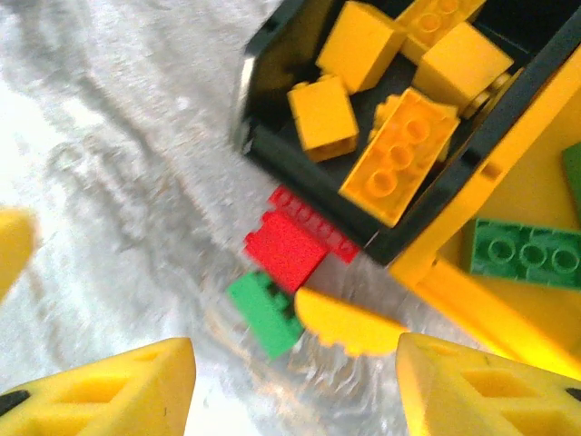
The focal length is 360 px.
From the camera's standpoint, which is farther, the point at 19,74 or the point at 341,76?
the point at 19,74

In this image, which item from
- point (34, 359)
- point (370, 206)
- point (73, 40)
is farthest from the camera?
point (73, 40)

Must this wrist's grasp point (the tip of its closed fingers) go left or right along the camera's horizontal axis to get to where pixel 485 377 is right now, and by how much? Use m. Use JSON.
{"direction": "right", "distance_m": 0.038}

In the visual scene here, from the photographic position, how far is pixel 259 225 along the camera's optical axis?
0.786 ft

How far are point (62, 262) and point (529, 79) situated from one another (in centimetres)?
30.5

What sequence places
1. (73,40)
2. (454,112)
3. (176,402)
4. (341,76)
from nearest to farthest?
(176,402), (454,112), (341,76), (73,40)

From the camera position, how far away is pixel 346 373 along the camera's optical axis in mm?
219

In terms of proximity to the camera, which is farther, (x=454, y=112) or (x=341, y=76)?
(x=341, y=76)

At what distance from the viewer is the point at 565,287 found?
183 millimetres

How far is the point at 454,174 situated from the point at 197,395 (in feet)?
0.671

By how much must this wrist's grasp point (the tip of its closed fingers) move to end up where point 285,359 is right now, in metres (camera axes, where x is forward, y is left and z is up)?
(0.132, 0.005, -0.054)

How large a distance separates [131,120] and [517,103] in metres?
0.247

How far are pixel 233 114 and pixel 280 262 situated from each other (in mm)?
87

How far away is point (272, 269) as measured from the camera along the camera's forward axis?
0.203m

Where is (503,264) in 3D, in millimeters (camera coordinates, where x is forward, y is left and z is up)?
(194, -116, -25)

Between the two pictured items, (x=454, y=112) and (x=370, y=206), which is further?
(x=454, y=112)

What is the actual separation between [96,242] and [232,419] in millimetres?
155

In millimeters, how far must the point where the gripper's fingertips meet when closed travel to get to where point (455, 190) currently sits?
98

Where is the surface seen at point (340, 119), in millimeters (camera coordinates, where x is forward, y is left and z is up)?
(205, -28, 57)

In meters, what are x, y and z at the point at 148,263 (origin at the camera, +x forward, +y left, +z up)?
(0.248, 0.100, -0.032)

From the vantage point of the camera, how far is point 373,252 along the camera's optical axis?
0.189 m

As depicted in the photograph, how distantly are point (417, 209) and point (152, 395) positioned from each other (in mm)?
130

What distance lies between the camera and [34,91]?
0.923 feet

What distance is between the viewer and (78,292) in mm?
253

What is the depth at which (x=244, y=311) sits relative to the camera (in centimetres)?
20.2

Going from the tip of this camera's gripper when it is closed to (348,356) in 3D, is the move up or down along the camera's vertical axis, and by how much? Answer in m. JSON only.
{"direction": "down", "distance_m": 0.051}

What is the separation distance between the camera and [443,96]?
21.1cm
